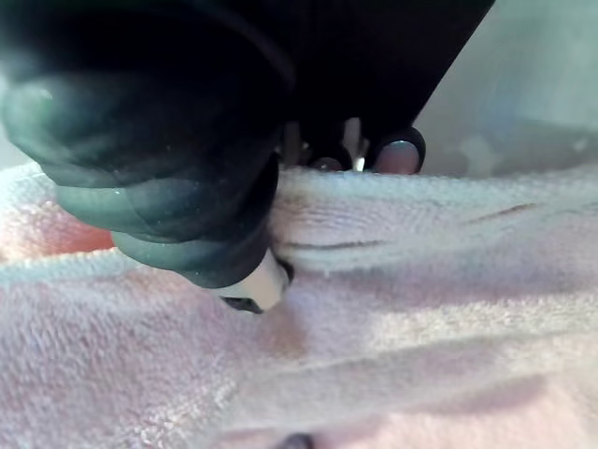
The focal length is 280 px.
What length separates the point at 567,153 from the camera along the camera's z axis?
14.3 cm

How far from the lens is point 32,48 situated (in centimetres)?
3.7

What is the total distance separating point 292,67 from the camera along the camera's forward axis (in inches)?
2.43

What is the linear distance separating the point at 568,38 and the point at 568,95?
1.00 inches

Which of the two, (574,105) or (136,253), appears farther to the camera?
(574,105)

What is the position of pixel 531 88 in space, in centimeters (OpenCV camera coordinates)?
(11.2, -6.9, 13.0)

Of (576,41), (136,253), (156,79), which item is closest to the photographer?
(156,79)

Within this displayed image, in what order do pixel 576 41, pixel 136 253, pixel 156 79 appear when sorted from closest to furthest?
pixel 156 79, pixel 136 253, pixel 576 41

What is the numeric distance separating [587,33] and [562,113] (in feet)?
0.12

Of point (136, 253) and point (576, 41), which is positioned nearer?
point (136, 253)

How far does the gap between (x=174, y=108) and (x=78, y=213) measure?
0.101 ft

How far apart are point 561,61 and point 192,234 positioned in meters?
0.18

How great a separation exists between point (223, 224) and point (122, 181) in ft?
0.07

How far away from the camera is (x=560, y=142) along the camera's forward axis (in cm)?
14.1

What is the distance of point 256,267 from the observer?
3.25 inches

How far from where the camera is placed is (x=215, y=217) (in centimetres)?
6.1

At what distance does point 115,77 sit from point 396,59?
74 millimetres

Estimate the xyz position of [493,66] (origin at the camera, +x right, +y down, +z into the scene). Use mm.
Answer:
(90, -76, 125)

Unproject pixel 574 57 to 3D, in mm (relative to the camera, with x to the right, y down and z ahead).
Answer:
(130, -82, 125)

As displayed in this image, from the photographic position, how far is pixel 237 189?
0.06 meters

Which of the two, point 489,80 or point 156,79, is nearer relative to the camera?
point 156,79

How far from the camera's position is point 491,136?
0.448 feet

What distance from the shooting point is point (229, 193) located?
0.199ft
